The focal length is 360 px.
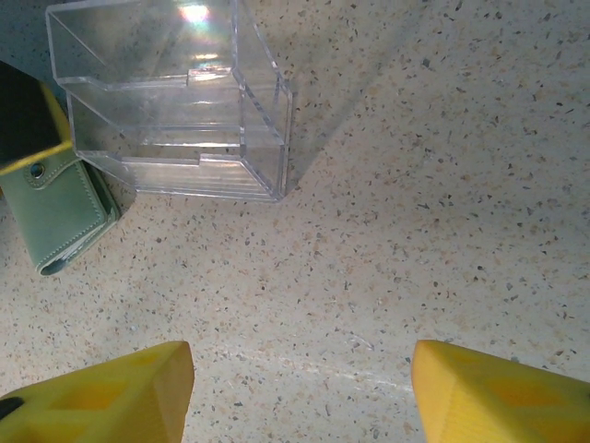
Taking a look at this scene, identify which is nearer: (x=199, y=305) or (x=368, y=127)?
(x=368, y=127)

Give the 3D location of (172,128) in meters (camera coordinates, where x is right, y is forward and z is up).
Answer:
(-0.075, 0.218, 0.058)

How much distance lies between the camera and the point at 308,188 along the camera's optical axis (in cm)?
19.3

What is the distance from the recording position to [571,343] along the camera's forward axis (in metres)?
0.155

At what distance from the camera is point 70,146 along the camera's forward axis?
198mm

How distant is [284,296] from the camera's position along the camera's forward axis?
0.655ft

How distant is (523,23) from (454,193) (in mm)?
79

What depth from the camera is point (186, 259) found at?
221mm

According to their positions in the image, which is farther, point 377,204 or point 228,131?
point 228,131

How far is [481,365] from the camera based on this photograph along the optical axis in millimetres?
74

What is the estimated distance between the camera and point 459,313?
169mm

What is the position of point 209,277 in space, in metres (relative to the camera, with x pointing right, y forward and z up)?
(-0.052, 0.216, -0.031)

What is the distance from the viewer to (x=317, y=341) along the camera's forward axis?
194 millimetres

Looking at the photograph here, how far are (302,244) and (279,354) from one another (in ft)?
0.210

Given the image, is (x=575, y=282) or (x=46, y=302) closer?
(x=575, y=282)

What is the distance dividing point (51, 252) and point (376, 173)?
0.699 feet

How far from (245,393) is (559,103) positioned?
0.704 ft
